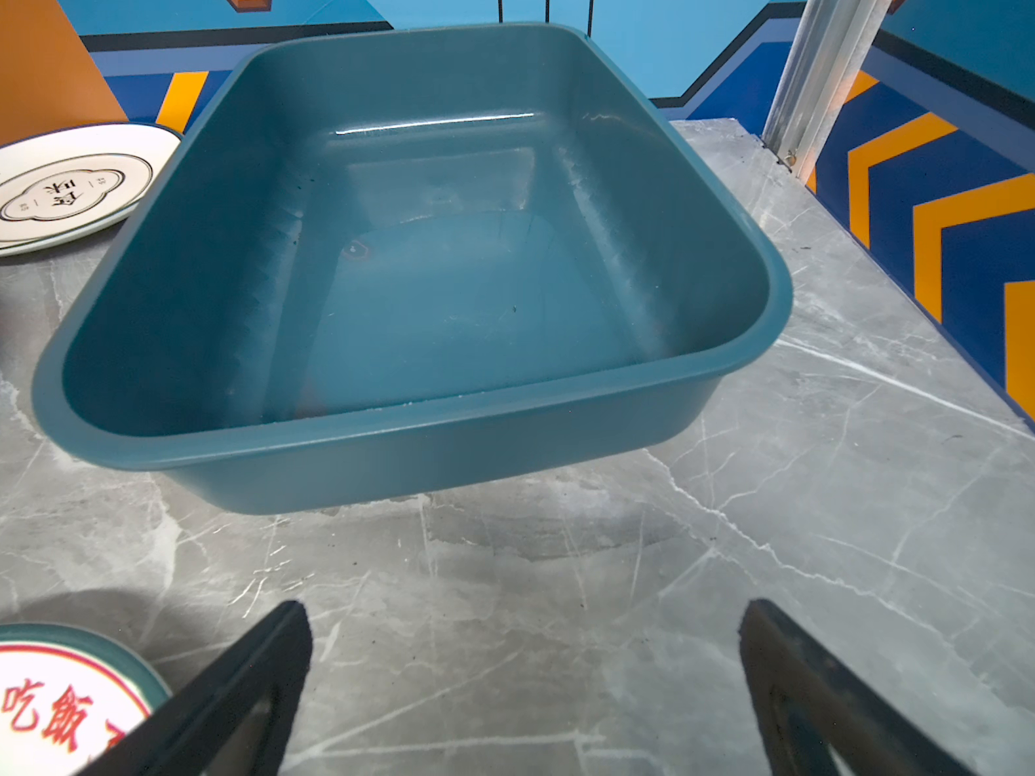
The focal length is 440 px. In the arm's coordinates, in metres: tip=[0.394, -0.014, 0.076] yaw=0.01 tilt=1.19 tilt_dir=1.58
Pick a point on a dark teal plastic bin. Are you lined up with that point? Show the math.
Dark teal plastic bin: pixel (434, 277)
Spot straight below the gripper: (529, 684)
Error right in the picture ≈ -0.055 m
Error up in the picture ≈ 0.190 m
Picture right, in the arm's axes = (cos(yaw), sin(yaw)) = (cos(0.01), sin(0.01)) = (1.000, 0.010)
Picture up, in the arm's axes = (-sin(yaw), cos(yaw)) = (-0.010, 1.000)
Move = error right · picture right + error up · picture up = -0.055 · (1.000, 0.010) + 0.190 · (-0.010, 1.000) = (-0.057, 0.189) m
Target = tip + move = (0.394, -0.014) + (-0.057, 0.189) = (0.337, 0.175) m
Distance to move = √((-0.057)² + 0.189²) = 0.197 m
Lined up (within 0.02 m)? 0.197 ≥ 0.02, so no
